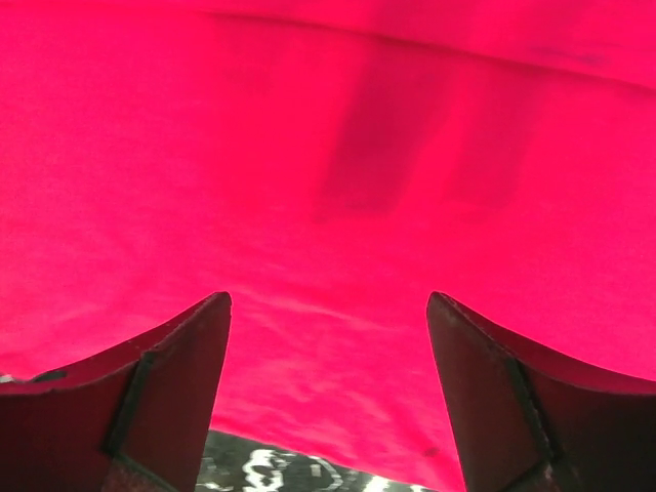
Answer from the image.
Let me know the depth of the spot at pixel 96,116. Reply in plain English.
Seen from the camera, the spot at pixel 96,116 lies at a depth of 17.2 cm.
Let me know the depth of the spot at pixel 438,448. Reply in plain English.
Seen from the camera, the spot at pixel 438,448 lies at a depth of 23.2 cm.
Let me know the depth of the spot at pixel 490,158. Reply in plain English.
Seen from the camera, the spot at pixel 490,158 lies at a depth of 16.1 cm.
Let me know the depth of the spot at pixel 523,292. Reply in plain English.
Seen from the camera, the spot at pixel 523,292 lies at a depth of 18.4 cm.
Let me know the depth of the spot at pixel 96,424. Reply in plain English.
Seen from the camera, the spot at pixel 96,424 lies at a depth of 6.6 cm.
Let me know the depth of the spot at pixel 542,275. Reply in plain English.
Seen from the camera, the spot at pixel 542,275 lies at a depth of 17.9 cm.
